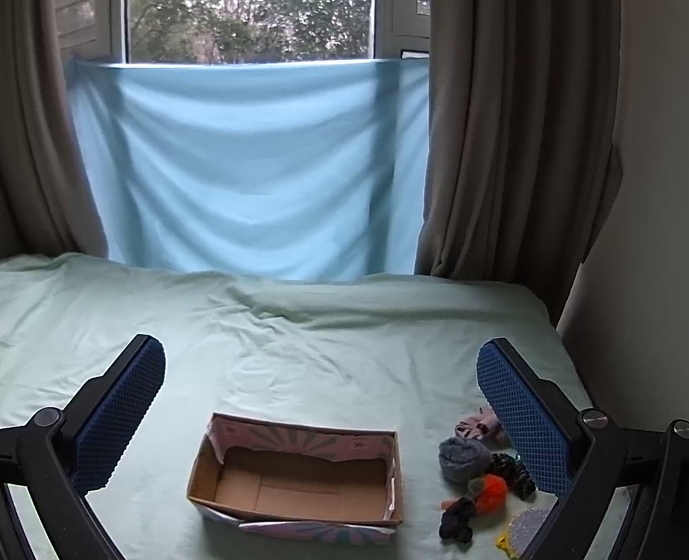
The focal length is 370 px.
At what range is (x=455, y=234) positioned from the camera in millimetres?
985

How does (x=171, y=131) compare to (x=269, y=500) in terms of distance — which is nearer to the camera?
(x=269, y=500)

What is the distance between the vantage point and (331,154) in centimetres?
110.5

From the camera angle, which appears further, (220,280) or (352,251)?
(352,251)

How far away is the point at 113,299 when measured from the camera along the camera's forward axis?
96.2 cm

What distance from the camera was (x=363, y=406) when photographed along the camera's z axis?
0.74 metres

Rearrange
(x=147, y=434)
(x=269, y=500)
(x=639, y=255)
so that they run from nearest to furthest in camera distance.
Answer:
(x=269, y=500)
(x=147, y=434)
(x=639, y=255)

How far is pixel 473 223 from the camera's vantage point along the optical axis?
0.96 metres

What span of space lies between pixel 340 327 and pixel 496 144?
60.8cm

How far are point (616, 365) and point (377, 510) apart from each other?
0.74 metres

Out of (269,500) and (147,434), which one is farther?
(147,434)

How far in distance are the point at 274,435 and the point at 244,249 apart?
2.694 feet

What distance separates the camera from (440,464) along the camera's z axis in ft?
1.99

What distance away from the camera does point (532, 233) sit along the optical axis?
105.6 cm

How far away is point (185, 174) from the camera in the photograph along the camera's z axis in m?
1.14

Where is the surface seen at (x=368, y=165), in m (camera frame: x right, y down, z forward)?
(0.076, -0.356, 1.123)

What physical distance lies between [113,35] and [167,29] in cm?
21.4

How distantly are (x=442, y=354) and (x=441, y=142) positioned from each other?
1.710 feet

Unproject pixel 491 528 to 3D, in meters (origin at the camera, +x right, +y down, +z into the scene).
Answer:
(0.254, 0.434, 0.501)

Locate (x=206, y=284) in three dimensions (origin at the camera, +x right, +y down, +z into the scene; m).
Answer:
(-0.402, 0.018, 1.039)

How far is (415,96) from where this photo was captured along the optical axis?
100.1 cm

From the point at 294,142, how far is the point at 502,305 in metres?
0.78

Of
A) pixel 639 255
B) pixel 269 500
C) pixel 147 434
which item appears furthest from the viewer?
pixel 639 255
